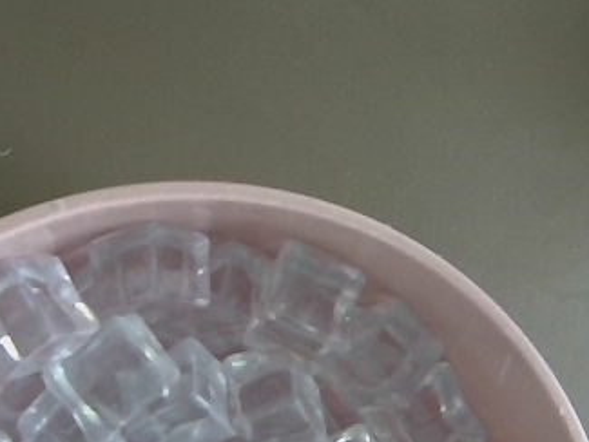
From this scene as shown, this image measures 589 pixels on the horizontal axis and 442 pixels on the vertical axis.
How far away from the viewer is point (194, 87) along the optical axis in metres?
0.269

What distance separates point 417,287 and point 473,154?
11.0 cm

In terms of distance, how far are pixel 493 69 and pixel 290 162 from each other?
81 millimetres

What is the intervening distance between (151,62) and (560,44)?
0.147m

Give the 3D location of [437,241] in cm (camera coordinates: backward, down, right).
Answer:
(-29.7, 0.7, 4.9)

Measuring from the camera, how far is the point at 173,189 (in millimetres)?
168

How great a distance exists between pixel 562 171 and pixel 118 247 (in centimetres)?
17.3

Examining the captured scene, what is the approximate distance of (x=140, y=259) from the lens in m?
0.211

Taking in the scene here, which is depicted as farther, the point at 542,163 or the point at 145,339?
the point at 542,163

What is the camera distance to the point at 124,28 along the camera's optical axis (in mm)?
261

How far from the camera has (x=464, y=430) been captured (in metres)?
0.227

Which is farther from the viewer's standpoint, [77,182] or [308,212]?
[77,182]

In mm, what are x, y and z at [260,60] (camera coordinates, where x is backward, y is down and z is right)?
(-274, -53, -11)

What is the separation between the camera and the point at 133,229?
207 millimetres

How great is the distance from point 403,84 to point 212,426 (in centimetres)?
13.6

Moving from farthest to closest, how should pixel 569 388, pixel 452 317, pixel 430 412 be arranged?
pixel 569 388
pixel 430 412
pixel 452 317

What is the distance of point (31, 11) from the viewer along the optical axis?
25.2 cm

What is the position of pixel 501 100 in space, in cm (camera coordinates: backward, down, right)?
(-30.1, -4.3, 7.2)

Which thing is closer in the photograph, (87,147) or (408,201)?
(87,147)

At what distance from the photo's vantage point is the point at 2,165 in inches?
10.00

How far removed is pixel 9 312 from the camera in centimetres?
20.2

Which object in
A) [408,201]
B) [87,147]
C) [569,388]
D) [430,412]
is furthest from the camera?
[569,388]

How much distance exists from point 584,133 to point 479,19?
0.188 feet
